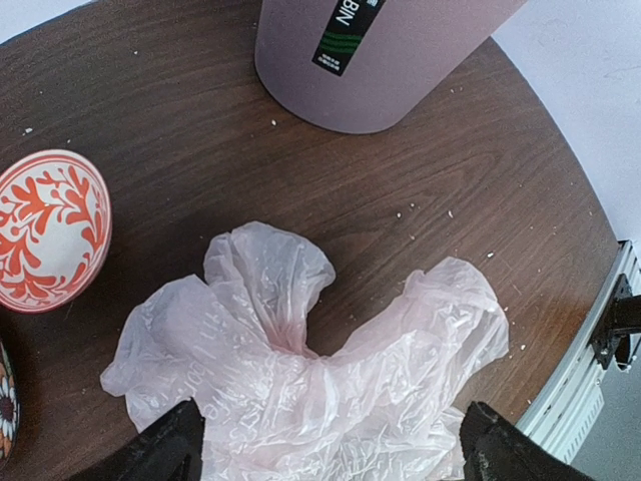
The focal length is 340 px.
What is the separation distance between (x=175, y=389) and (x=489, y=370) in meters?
0.302

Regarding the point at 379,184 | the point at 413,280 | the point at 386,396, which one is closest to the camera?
the point at 386,396

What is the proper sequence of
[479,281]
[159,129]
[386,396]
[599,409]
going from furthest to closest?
[599,409]
[159,129]
[479,281]
[386,396]

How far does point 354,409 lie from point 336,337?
117 mm

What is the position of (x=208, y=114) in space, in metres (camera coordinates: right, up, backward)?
(-0.113, 0.128, -0.287)

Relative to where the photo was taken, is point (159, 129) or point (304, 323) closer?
point (304, 323)

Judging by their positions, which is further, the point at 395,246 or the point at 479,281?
the point at 395,246

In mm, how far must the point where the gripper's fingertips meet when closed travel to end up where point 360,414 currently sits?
72

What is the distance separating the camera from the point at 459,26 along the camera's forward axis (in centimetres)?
18.4

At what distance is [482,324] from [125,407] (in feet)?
0.828

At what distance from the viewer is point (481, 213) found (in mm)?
365

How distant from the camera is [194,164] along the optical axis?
0.888 ft

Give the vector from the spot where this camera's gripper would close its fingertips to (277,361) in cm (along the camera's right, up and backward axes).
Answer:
(-2.7, -0.3, -7.1)

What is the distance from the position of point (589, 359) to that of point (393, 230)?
377mm

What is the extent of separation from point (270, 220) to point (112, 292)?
14.4 centimetres

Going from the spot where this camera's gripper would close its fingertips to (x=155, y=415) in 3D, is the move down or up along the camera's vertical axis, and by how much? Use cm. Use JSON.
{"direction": "down", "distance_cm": 4.0}

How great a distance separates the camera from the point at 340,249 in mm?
295

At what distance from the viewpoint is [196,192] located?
0.872 feet

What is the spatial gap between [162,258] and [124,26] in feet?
0.939

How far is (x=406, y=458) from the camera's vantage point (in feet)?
0.600

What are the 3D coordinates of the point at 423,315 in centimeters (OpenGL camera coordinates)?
(5.0, -3.4, -17.2)

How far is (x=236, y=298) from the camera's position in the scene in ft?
0.583

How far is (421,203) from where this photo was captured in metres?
0.338

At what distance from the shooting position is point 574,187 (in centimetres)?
46.9

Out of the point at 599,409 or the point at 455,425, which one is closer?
the point at 455,425

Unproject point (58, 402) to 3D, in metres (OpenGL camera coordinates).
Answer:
(-0.210, -0.118, -0.185)

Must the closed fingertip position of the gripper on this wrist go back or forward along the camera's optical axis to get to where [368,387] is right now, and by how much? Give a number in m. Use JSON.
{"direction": "forward", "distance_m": 0.064}
